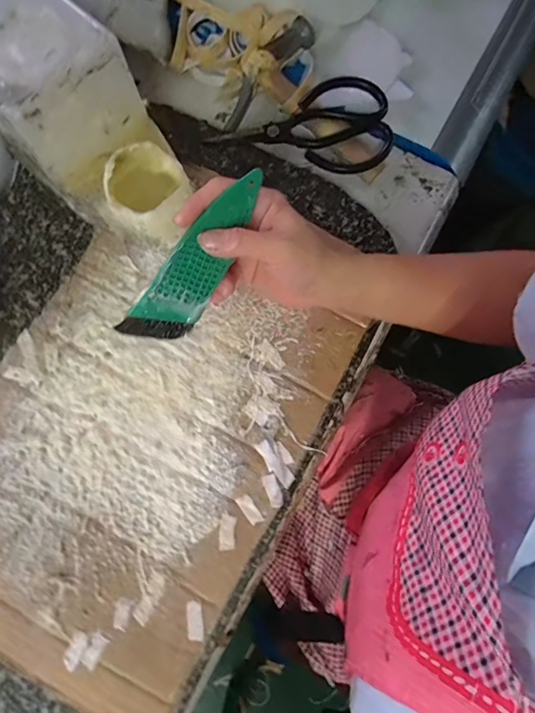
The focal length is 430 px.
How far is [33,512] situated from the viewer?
1.152 feet

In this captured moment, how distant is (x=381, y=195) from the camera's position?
1.488 ft

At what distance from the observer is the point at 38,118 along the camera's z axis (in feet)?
1.029

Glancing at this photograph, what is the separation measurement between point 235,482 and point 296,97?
0.386 meters

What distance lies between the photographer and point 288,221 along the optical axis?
286 mm

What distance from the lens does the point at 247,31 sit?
0.441 m

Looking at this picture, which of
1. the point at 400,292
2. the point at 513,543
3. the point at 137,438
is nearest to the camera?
the point at 513,543

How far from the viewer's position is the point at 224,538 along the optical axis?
351mm

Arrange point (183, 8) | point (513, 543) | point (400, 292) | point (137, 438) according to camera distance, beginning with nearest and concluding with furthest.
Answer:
point (513, 543), point (400, 292), point (137, 438), point (183, 8)

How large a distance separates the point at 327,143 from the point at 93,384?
336 mm

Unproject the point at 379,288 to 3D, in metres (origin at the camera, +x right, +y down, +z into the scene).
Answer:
(0.082, -0.049, 0.315)

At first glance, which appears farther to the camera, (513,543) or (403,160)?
(403,160)

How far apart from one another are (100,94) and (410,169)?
0.310m

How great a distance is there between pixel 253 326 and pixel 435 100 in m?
0.324

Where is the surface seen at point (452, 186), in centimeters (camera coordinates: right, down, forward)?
(19.8, -18.2, 46.1)

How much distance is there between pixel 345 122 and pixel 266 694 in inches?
45.87

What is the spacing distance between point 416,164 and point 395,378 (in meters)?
0.235

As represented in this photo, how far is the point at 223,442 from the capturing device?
0.368 meters

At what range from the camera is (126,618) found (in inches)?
13.21

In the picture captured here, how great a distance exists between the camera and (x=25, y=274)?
411mm

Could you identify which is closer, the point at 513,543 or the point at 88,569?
the point at 513,543

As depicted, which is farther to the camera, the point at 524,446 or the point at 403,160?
the point at 403,160

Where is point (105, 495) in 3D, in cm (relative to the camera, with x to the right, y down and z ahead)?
(-13.3, 11.4, 35.4)
